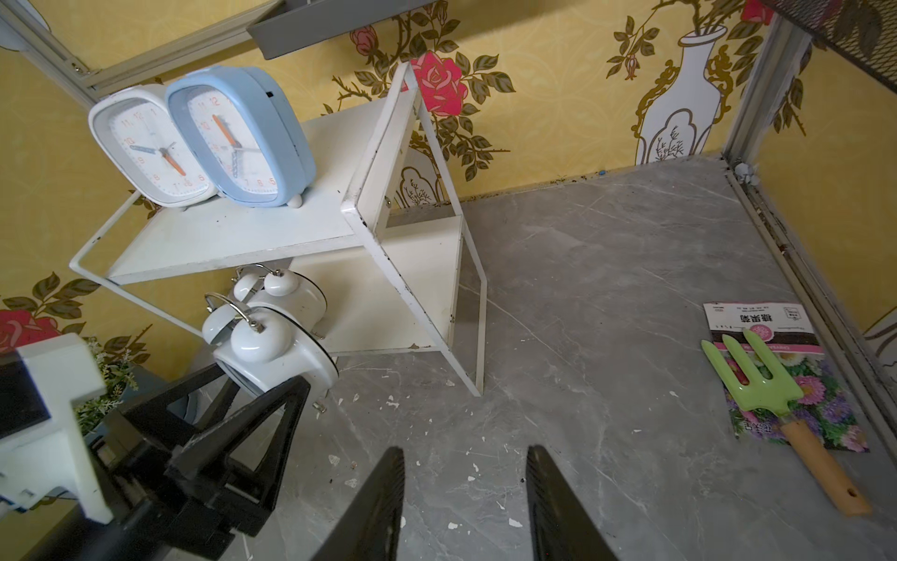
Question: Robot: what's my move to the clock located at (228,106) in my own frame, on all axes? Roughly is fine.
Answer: Left: 17 cm; up: 9 cm; forward: 19 cm

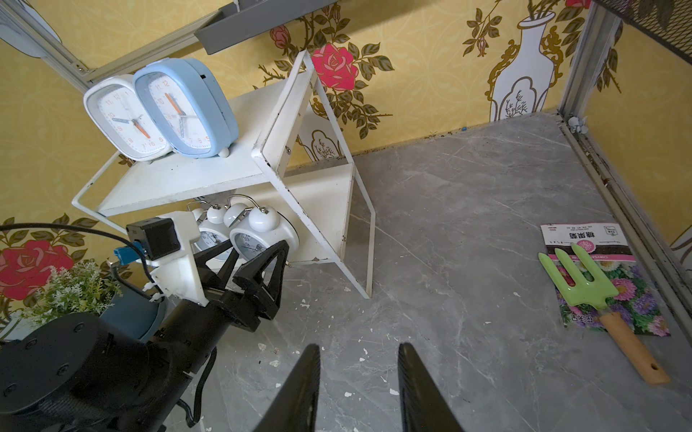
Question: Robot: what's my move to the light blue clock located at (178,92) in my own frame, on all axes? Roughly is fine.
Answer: Left: 18 cm; up: 8 cm; forward: 21 cm

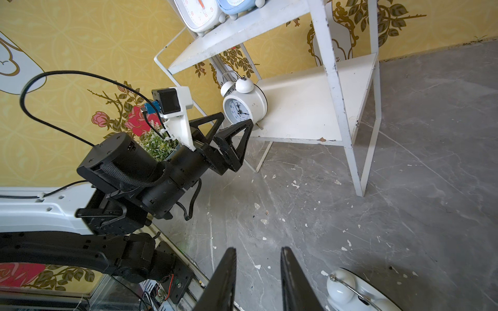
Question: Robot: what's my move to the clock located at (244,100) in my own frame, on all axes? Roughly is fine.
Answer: Left: 2 cm; up: 3 cm; forward: 27 cm

